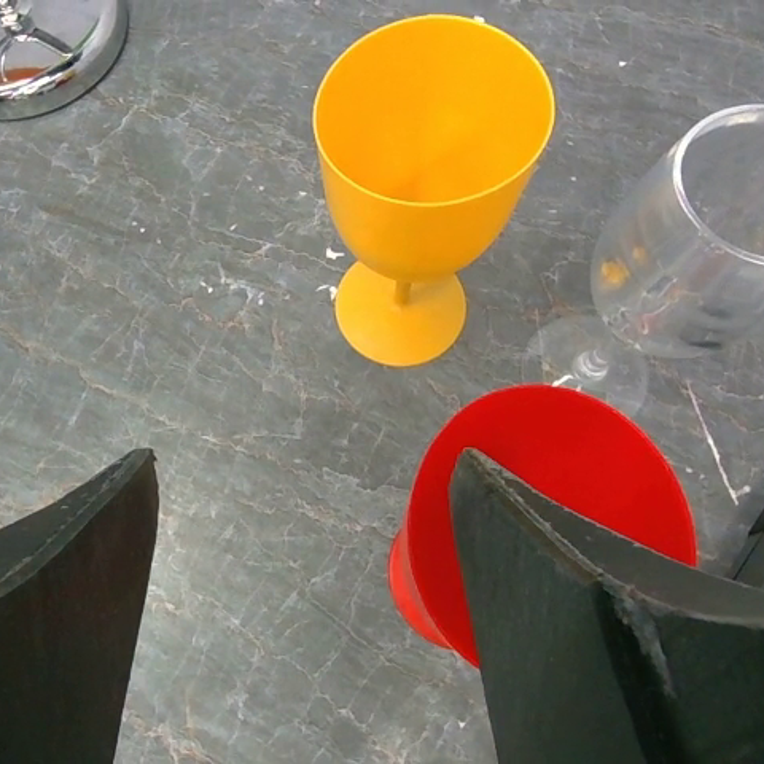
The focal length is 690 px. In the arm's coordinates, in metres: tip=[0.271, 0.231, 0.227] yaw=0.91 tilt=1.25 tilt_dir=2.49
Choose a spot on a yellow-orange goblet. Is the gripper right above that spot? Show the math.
Yellow-orange goblet: pixel (433, 102)
Where the gripper would land: (326, 565)
Error right in the image ≈ 0.050 m
Error up in the image ≈ 0.173 m
Image right, in the arm's axes = (cos(yaw), sin(yaw)) = (cos(0.91), sin(0.91)) = (0.614, 0.790)
Image up, in the arm's axes = (-sin(yaw), cos(yaw)) = (-0.790, 0.614)
Move = error right × image right + error up × image up = 0.050 × (0.614, 0.790) + 0.173 × (-0.790, 0.614) = (-0.106, 0.146) m
Target = tip + move = (0.271, 0.231) + (-0.106, 0.146) = (0.165, 0.377) m
Length of the move = √((-0.106)² + 0.146²) = 0.180 m
Lined up (within 0.02 m)? 0.180 ≥ 0.02, so no
